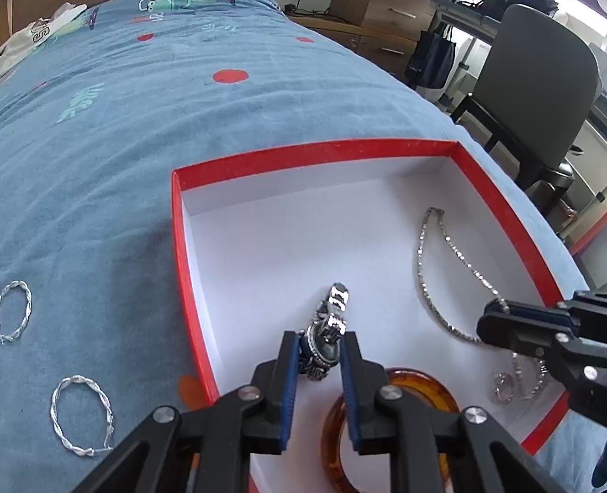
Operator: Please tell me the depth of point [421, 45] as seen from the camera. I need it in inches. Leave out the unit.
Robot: 43.9
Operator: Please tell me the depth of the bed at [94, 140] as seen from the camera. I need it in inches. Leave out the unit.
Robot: 7.5
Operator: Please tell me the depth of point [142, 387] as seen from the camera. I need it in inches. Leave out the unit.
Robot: 4.0
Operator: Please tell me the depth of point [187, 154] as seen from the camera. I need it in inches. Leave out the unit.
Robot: 7.6
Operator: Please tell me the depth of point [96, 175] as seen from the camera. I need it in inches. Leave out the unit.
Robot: 6.6
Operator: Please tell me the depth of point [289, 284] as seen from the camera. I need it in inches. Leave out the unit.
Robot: 5.7
